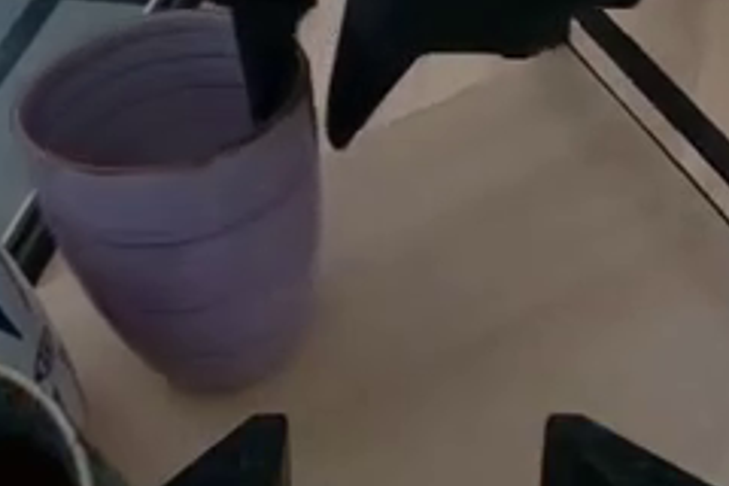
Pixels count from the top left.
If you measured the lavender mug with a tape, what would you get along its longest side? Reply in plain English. Best guess, 12.3 cm.
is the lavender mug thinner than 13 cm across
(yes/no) Yes
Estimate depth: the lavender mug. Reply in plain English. Approximately 26.4 cm.
